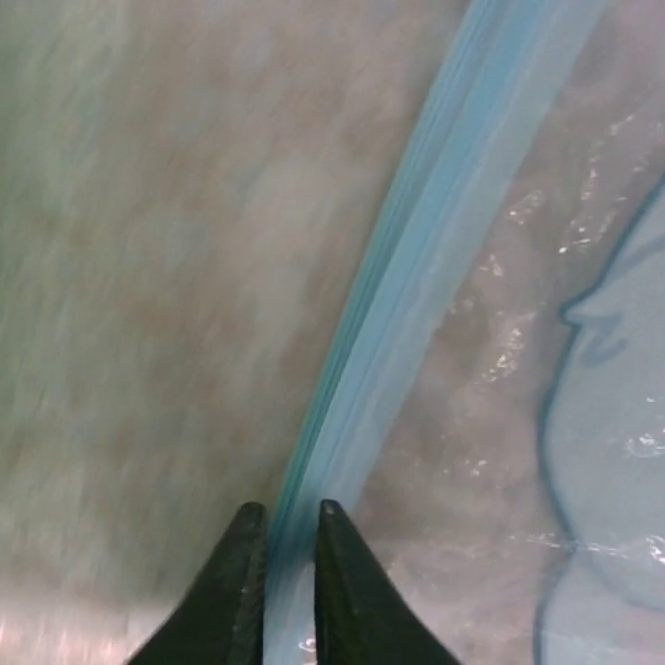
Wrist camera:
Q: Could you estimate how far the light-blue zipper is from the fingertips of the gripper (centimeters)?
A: 9.4cm.
